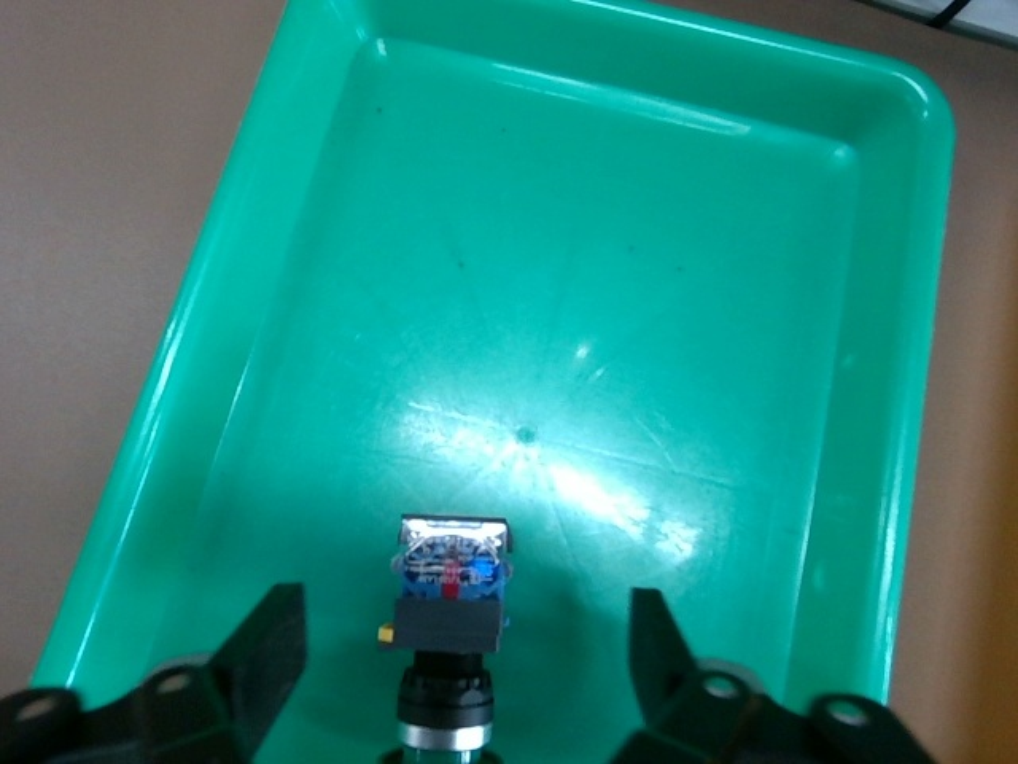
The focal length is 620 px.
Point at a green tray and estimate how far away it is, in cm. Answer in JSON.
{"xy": [637, 287], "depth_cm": 23.6}
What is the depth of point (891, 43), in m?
0.262
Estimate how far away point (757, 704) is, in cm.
10.4
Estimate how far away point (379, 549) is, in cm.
21.6
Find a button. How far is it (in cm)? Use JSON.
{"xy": [452, 592], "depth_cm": 18.7}
